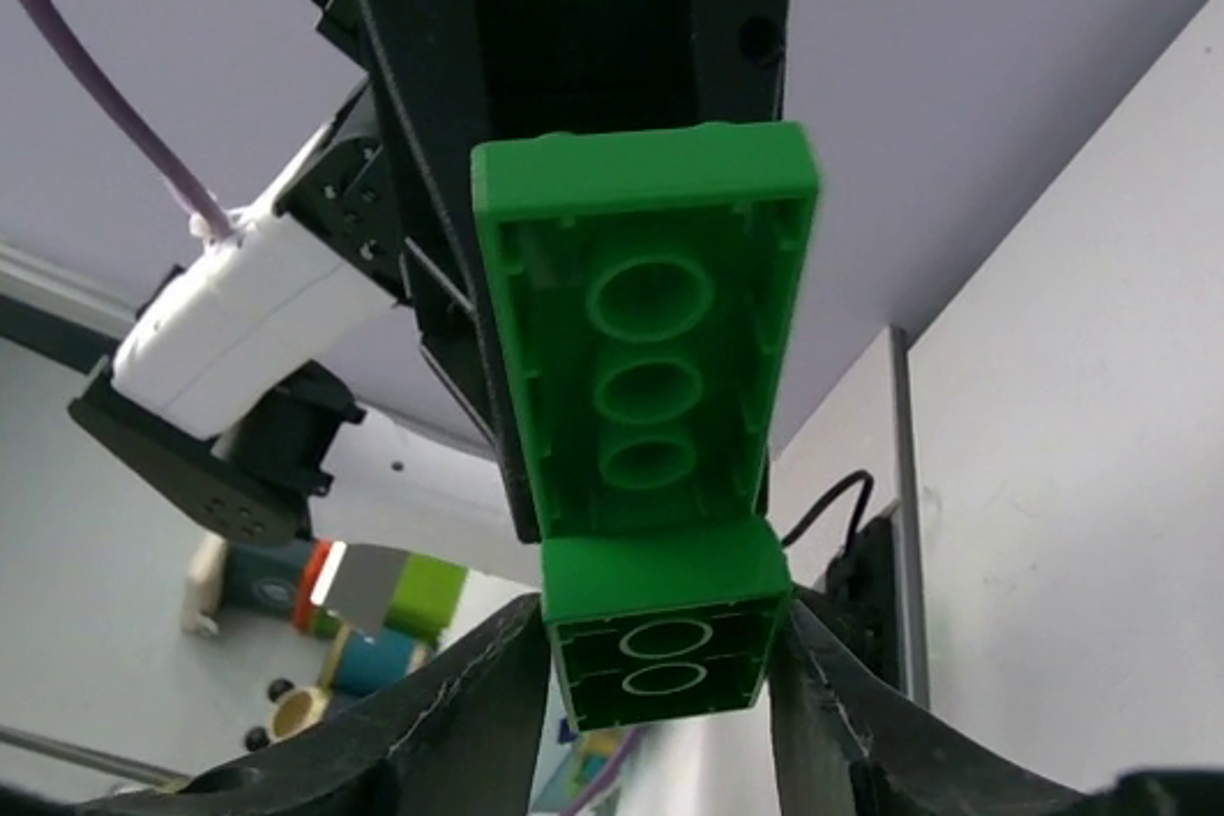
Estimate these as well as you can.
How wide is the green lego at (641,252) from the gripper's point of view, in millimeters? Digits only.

30

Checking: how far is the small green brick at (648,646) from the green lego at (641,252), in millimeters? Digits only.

61

